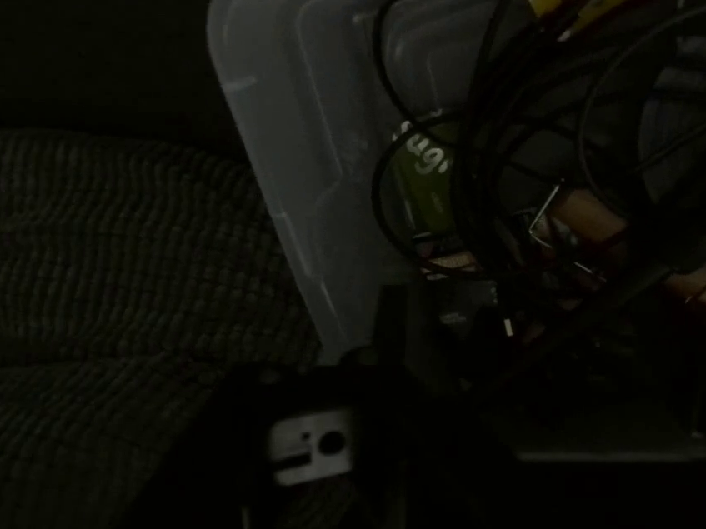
Q: What's the distance to point <42, 202> from the camera position? Measure in inches.
A: 18.2 in.
Q: Point <474, 40> vs point <129, 97>, which is nearer the lens?
A: Point <474, 40>.
Q: Please tell me the depth of point <322, 264> as seen from the camera. Measure in inches.
A: 15.0 in.
Q: how about point <135, 25>, is it farther than 40 in from the camera
Yes or no?
A: No.
Q: Point <537, 270>: more than 30 in from the lens or not? Yes or no?
A: No.
